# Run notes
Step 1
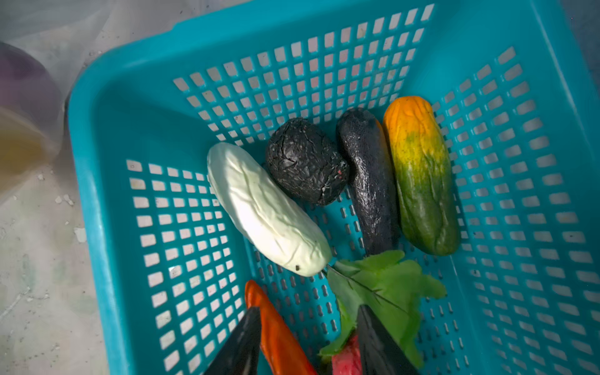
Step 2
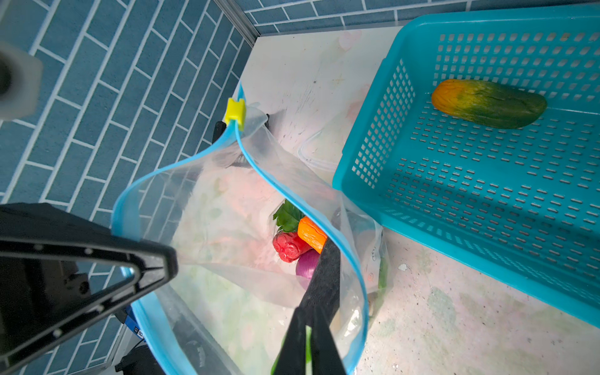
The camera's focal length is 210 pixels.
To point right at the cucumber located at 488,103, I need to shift 243 millimeters to the right and 65 millimeters up.
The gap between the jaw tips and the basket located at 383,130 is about 297 millimeters.
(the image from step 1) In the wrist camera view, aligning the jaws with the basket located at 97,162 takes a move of 105 millimeters to the left and 53 millimeters up.
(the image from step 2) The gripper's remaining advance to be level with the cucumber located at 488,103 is 234 millimeters.
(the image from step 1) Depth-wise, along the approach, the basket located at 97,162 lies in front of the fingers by 43 millimeters.
